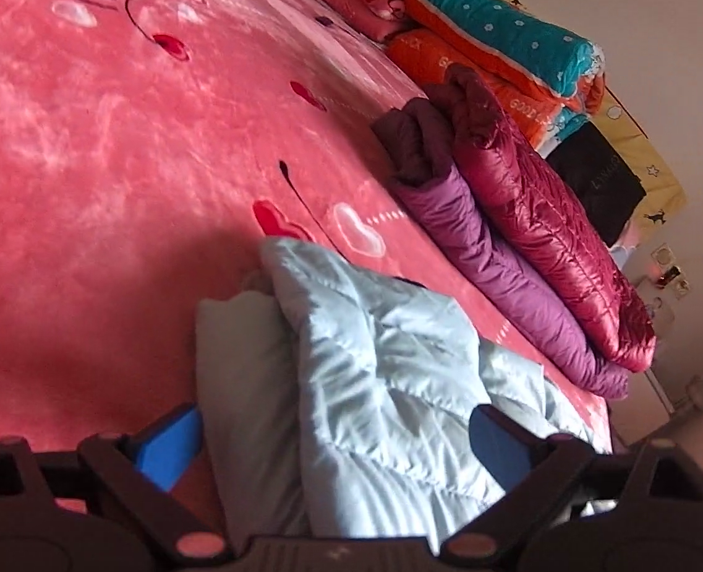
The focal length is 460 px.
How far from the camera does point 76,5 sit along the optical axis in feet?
0.950

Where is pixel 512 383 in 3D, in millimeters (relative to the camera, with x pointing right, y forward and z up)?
(100, 269, -59)

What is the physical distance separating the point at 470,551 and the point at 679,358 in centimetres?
217.3

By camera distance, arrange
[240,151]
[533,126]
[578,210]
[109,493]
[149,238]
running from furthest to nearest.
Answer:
[533,126] → [578,210] → [240,151] → [149,238] → [109,493]

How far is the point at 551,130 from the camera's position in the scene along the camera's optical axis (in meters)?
1.271

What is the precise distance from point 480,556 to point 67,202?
20.7 cm

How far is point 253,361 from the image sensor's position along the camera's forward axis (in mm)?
171

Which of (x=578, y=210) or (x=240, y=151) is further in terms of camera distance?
(x=578, y=210)

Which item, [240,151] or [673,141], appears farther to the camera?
[673,141]

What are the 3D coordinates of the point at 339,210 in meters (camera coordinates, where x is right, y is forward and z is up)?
(-0.010, 0.385, 0.064)

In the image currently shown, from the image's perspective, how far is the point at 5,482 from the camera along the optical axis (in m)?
0.071

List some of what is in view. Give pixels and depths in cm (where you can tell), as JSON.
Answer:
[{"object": "maroon jacket", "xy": [546, 234], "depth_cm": 49.8}, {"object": "pink bedspread", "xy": [33, 147], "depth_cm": 17.9}, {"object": "pale blue padded jacket", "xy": [373, 376]}]

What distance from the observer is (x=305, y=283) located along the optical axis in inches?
7.25

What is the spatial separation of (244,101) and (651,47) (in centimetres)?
186.7

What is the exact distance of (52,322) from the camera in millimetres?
143

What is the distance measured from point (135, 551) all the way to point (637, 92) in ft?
6.736

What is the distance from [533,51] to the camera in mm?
1078

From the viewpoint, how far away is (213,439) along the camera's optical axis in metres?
0.154
